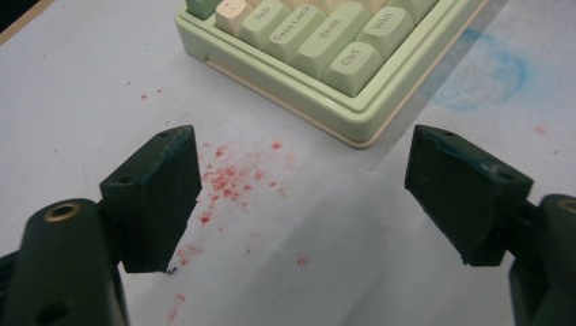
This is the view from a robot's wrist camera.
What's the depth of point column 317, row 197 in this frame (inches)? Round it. 5 inches
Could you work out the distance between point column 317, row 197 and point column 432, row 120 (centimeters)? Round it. 6 centimeters
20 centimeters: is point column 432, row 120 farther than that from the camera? No
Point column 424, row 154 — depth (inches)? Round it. 4 inches
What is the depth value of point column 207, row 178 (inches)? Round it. 6 inches
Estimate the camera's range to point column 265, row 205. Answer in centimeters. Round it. 14 centimeters
